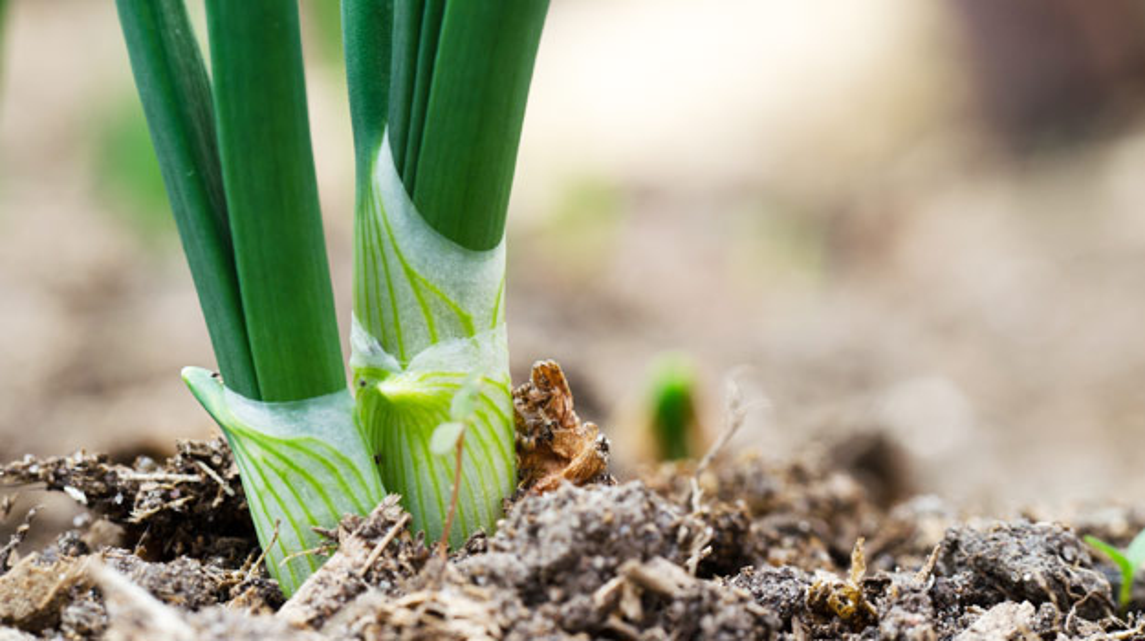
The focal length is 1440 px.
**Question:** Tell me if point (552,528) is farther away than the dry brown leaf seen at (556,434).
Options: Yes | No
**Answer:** No

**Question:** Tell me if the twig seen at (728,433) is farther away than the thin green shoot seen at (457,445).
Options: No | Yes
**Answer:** Yes

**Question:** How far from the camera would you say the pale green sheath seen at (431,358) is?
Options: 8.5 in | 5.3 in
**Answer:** 5.3 in

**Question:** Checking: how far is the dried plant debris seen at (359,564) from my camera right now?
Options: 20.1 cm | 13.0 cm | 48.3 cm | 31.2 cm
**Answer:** 13.0 cm

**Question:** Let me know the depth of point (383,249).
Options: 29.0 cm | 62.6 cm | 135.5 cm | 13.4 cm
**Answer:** 13.4 cm

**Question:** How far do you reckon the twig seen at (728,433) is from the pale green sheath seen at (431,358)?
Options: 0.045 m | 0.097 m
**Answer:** 0.045 m

